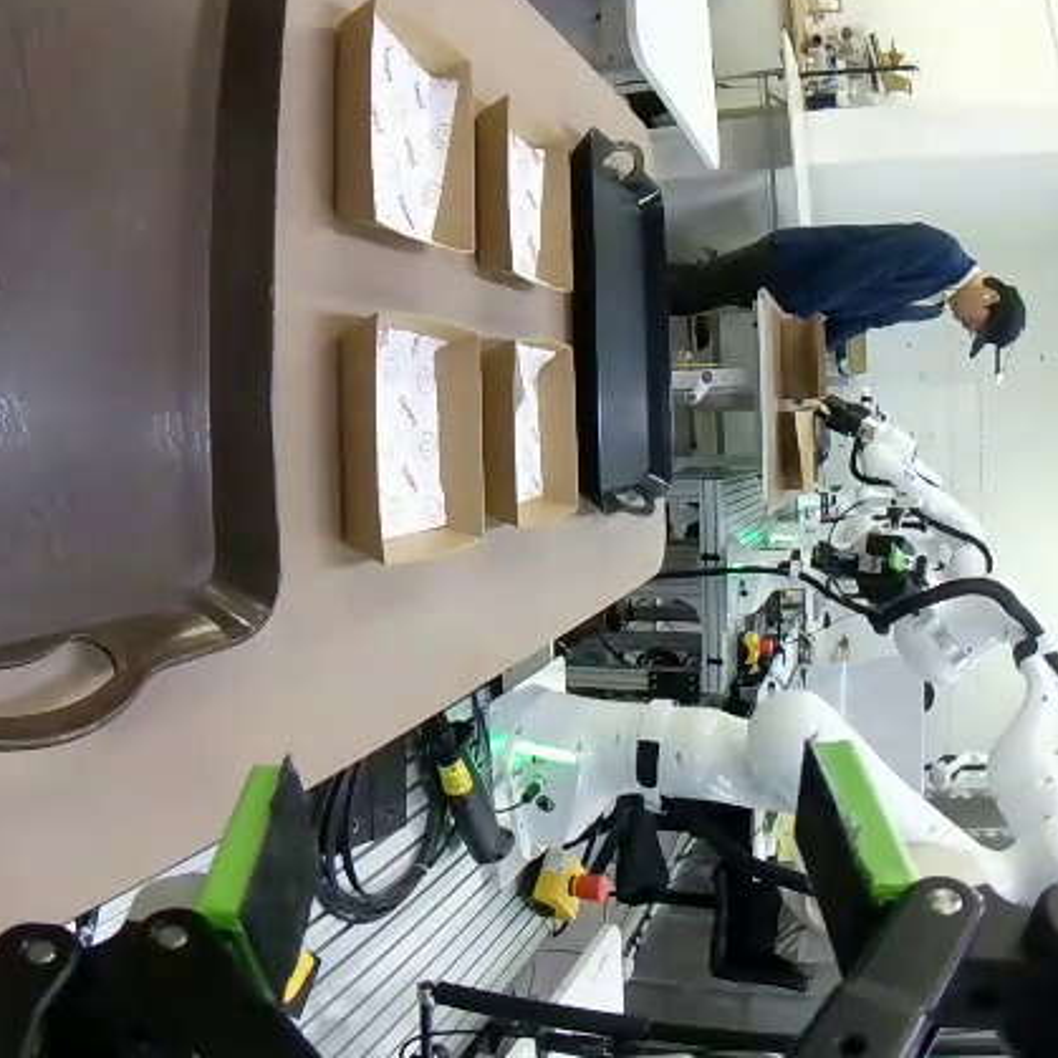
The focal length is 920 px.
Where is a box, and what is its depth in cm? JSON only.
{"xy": [374, 412], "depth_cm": 50.9}
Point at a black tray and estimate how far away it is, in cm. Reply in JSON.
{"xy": [36, 29], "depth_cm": 28.5}
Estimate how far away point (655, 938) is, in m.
3.673
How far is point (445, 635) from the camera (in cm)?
62.5
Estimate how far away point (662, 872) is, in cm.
257.9
